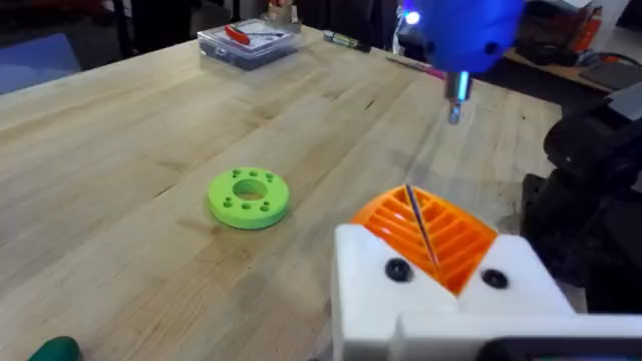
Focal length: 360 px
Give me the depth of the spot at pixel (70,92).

54.6 centimetres.

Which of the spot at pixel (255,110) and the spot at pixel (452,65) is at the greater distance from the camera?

The spot at pixel (255,110).

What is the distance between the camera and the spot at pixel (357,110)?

64.9 centimetres.

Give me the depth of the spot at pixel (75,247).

33.3 centimetres.

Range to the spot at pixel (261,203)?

38.5 centimetres.

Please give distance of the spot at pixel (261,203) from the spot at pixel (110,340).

17.6 centimetres.

